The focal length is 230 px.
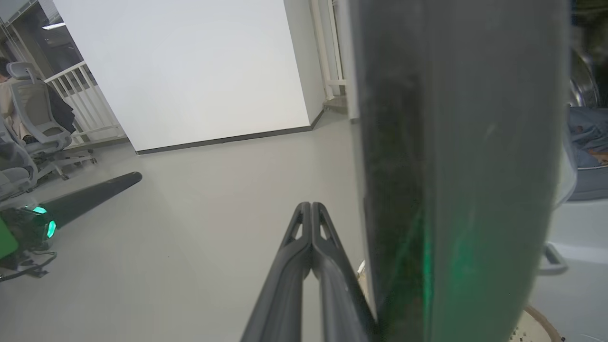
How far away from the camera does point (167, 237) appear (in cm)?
85.2

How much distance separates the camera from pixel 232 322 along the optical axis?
52.8 cm

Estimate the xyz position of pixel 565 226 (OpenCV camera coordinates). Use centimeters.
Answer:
(34.0, 7.1, 28.6)

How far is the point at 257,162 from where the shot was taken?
4.256 ft

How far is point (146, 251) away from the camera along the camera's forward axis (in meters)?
0.802

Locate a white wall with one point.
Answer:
(200, 71)

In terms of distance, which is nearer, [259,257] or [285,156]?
[259,257]

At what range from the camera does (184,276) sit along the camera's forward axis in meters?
0.672

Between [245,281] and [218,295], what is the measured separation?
0.074 m

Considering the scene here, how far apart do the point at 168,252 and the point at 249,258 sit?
0.995 feet

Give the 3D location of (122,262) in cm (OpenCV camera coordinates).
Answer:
(-62.0, 31.2, 77.6)

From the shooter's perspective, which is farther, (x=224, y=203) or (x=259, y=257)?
(x=224, y=203)

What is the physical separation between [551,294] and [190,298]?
2.398ft

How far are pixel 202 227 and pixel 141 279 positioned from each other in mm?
242

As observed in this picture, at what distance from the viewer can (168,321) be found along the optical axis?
556 mm

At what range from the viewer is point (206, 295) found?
1.982 ft

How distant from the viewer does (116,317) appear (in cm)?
59.0

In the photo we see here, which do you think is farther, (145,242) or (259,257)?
(145,242)
